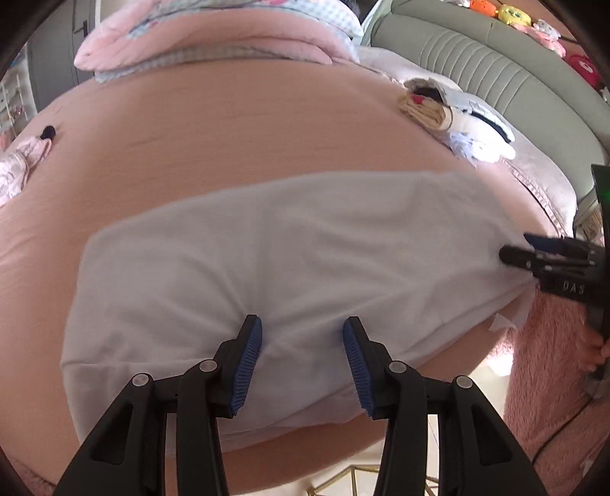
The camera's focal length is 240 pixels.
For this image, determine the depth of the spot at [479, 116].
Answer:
About 265 mm
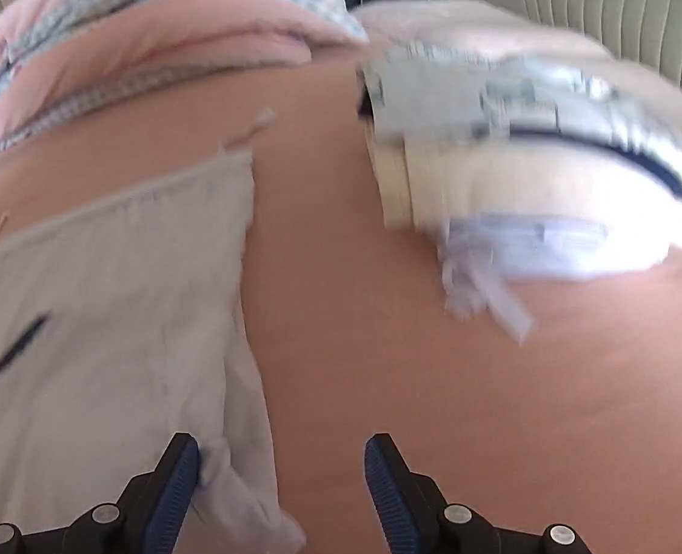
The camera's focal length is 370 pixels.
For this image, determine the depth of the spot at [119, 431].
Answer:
About 142 mm
